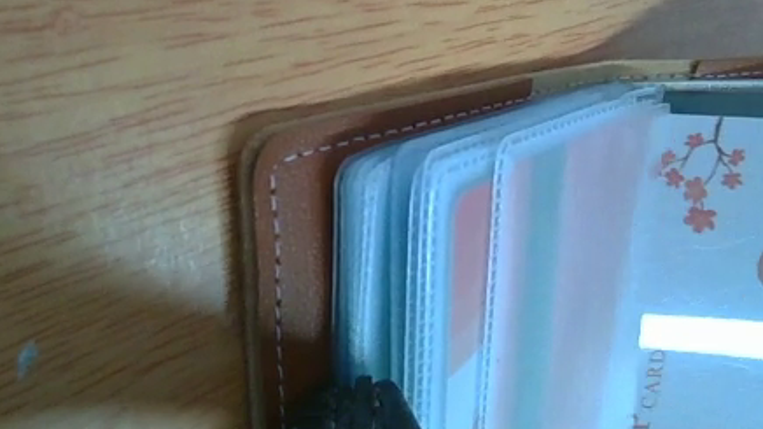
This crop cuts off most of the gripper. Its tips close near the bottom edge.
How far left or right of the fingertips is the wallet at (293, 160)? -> 0.7 centimetres left
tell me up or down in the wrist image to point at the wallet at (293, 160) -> up
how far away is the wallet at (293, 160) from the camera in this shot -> 8.3 centimetres
